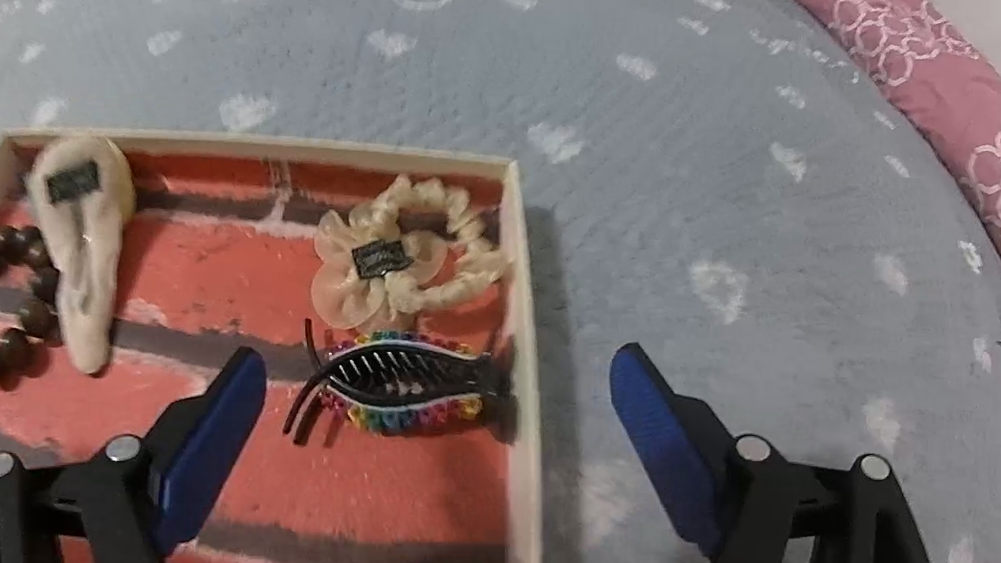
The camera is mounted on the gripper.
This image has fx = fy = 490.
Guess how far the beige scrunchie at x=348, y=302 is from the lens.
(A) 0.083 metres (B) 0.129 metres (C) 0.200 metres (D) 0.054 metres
(C)

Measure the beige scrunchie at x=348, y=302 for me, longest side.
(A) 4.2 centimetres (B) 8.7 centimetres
(B)

